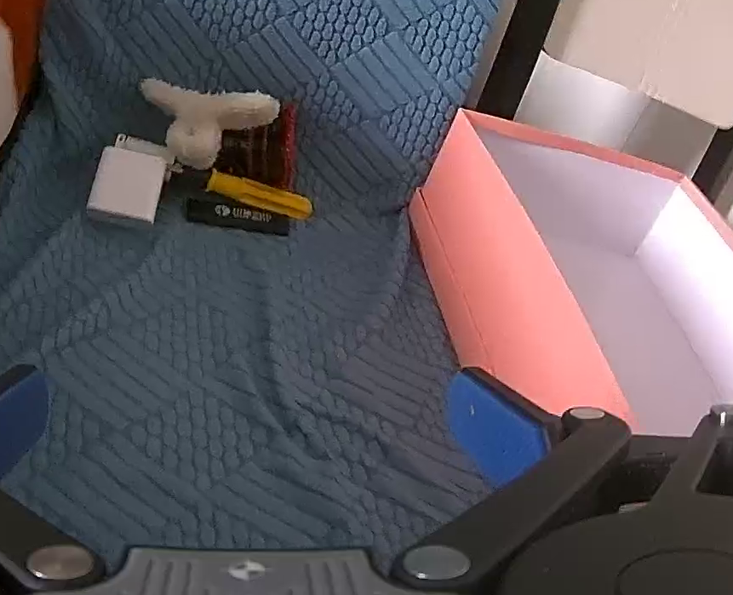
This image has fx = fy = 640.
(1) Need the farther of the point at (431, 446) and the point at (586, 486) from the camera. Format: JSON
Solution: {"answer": "point at (431, 446)"}
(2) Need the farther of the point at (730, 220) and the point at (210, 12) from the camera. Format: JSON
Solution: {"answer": "point at (730, 220)"}
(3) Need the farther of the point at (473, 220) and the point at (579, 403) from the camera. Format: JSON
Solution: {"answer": "point at (473, 220)"}
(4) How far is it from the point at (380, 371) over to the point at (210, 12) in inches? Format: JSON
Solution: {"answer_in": 11.7}
